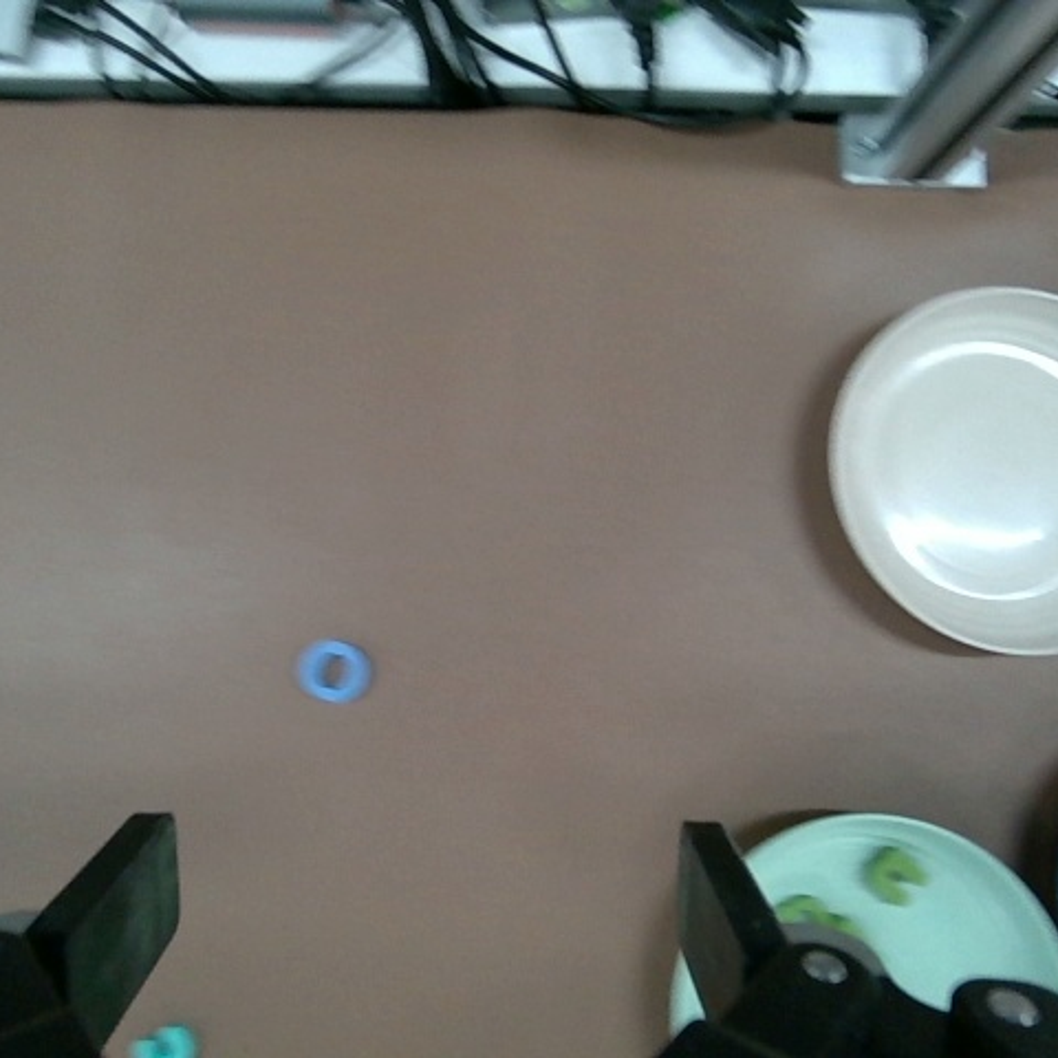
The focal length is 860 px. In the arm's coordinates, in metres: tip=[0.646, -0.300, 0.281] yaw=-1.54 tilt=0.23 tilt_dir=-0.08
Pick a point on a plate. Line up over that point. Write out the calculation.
Plate: at (1008, 428)
Spot straight below the gripper: (453, 731)
Gap right in the image ≈ 0.311 m
Gap up in the image ≈ 0.158 m
Image right, in the arm's axes = (cos(yaw), sin(yaw)) = (cos(-1.54), sin(-1.54)) = (0.031, -1.000)
Image up, in the arm's axes = (-sin(yaw), cos(yaw)) = (1.000, 0.031)
Move = gap right * image right + gap up * image up = 0.311 * (0.031, -1.000) + 0.158 * (1.000, 0.031) = (0.168, -0.306) m
Goal = tip + move = (0.646, -0.300) + (0.168, -0.306) = (0.814, -0.606) m
Length of the move = sqrt(0.168^2 + (-0.306)^2) = 0.349 m
Lined up before the move (within 0.02 m)? 0.349 >= 0.02, so no
